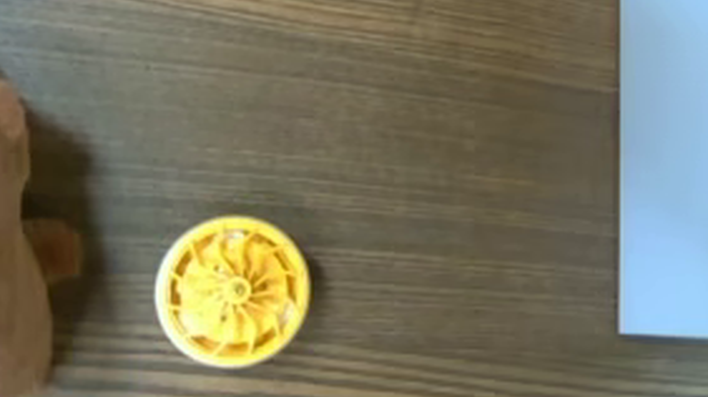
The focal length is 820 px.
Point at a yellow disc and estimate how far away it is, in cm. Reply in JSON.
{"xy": [232, 275], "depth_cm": 27.5}
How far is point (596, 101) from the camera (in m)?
0.361
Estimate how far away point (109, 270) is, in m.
0.288
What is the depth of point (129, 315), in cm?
28.7
